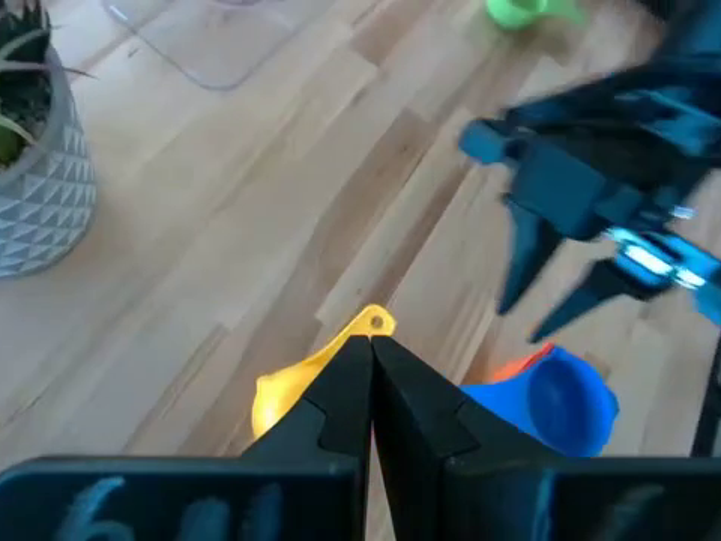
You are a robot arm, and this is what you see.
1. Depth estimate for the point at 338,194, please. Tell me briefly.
Estimated at 426 mm.
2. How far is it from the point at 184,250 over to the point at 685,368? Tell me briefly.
487 mm or so.
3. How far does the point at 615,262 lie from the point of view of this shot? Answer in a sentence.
I'd estimate 255 mm.
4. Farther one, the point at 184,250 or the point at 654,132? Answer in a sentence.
The farther one is the point at 184,250.
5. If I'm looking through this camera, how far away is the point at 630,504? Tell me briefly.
Close to 37 mm.
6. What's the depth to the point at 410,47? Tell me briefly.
Maybe 509 mm.
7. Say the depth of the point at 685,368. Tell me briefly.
About 496 mm.
